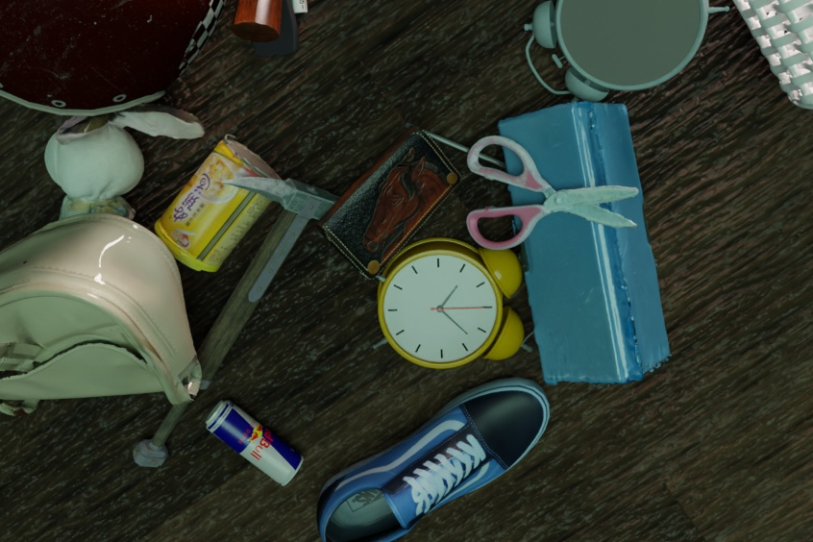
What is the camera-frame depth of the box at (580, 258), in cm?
75.9
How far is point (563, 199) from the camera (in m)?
0.704
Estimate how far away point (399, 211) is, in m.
0.748
